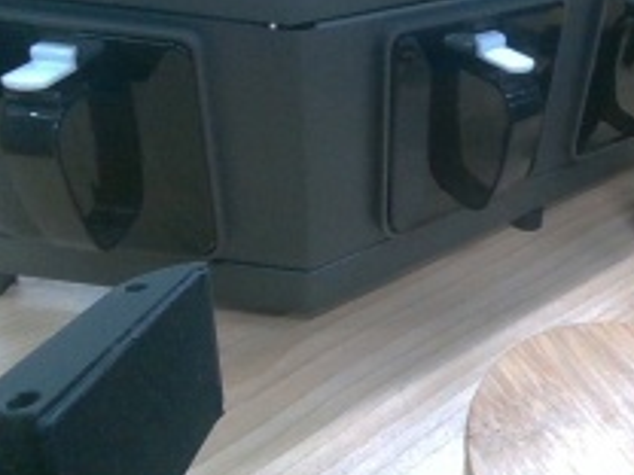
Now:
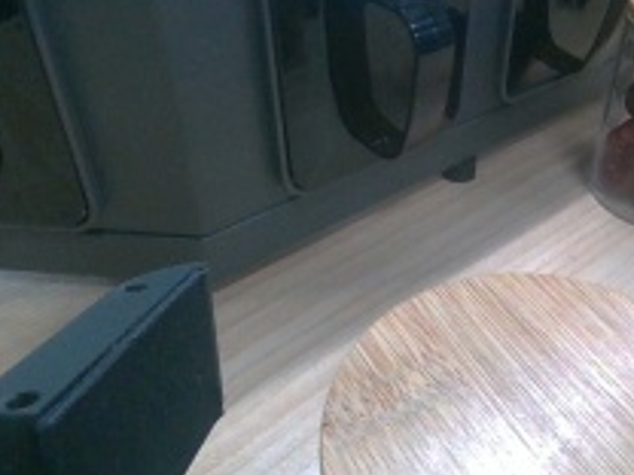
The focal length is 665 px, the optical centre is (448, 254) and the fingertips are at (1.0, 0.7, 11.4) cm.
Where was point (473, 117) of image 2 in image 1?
[544, 173]
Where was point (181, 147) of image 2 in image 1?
[303, 192]
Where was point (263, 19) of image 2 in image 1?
[383, 87]
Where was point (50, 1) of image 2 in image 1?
[215, 70]
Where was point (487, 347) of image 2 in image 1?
[593, 382]
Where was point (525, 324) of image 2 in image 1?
[622, 364]
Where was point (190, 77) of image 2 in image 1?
[319, 134]
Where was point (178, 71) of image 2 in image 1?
[310, 129]
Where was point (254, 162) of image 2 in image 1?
[360, 207]
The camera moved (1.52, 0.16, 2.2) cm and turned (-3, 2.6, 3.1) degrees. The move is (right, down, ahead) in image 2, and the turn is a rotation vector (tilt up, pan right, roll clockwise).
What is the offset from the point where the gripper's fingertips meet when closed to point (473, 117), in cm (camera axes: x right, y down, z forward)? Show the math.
Match in image 1: (544, 173)
Lens distortion: small
With the camera's turn undone = (544, 173) rotated by (3, -2.6, -3.1) degrees = (509, 134)
Shift in x = 509 - 473 = 36 px
Pixels from centre = 509 - 448 = 61 px
Depth = (focal length × move right - pixels from centre × move ahead) / shift = (665 × 1.52 - 61 × 2.2) / 36 = (1010.8 - 134.2) / 36 = 876.6 / 36 = 24.4 cm
Right of the camera = (x - centre x) × depth / focal length = (473 - 448) × 24.4 / 665 = 0.9 cm
Down from the camera = (y - centre y) × depth / focal length = (117 - 254) × 24.4 / 665 = -5.0 cm
From the fingertips = (right, down, depth) - fingertips = (0.9, -5.0, 24.4) - (1.0, 0.7, 11.4) = (-0.1, -5.7, 13.0) cm
Between the fingers? no
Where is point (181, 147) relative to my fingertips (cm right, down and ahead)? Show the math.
Match in image 1: (303, 192)
Lens distortion: small
With the camera's turn undone = (303, 192) rotated by (3, -2.6, -3.1) degrees = (266, 165)
Shift in x = 266 - 181 = 85 px
Pixels from centre = 266 - 448 = -182 px
Depth = (focal length × move right - pixels from centre × move ahead) / shift = (665 × 1.52 - (-182) × 2.2) / 85 = (1010.8 - (-400.4)) / 85 = 1411.2 / 85 = 16.6 cm
Right of the camera = (x - centre x) × depth / focal length = (181 - 448) × 16.6 / 665 = -6.7 cm
Down from the camera = (y - centre y) × depth / focal length = (147 - 254) × 16.6 / 665 = -2.7 cm
From the fingertips = (right, down, depth) - fingertips = (-6.7, -2.7, 16.6) - (1.0, 0.7, 11.4) = (-7.7, -3.4, 5.2) cm
Between the fingers? no
